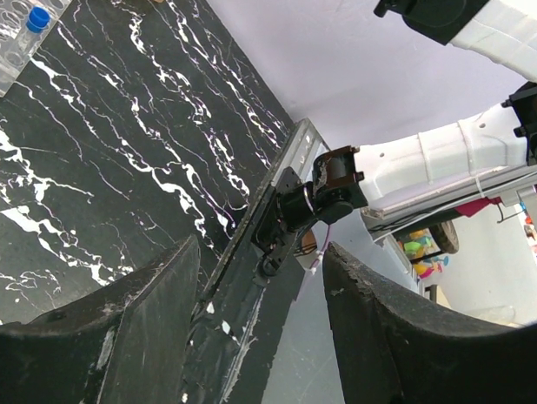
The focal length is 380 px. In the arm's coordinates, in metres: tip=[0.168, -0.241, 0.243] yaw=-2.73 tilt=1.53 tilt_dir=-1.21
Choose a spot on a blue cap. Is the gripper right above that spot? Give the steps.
Blue cap: pixel (38, 18)
Going straight down, the gripper lands at: (18, 343)
Offset right in the image: about -0.097 m, after correcting for the viewing angle (in raw pixels, the point is right of the landing spot)
Offset up in the image: about 0.203 m
Image right, in the arm's axes = (cos(yaw), sin(yaw)) = (cos(-2.73), sin(-2.73)) = (-0.916, -0.400)
Image up, in the arm's axes = (-sin(yaw), cos(yaw)) = (0.400, -0.916)
Move = offset right * image right + offset up * image up = -0.097 * (-0.916, -0.400) + 0.203 * (0.400, -0.916) = (0.170, -0.147) m
Target = tip + move = (0.168, -0.241) + (0.170, -0.147) = (0.338, -0.388) m
Length of the move = sqrt(0.170^2 + (-0.147)^2) = 0.225 m
Lined up (within 0.02 m)? 0.225 >= 0.02, so no
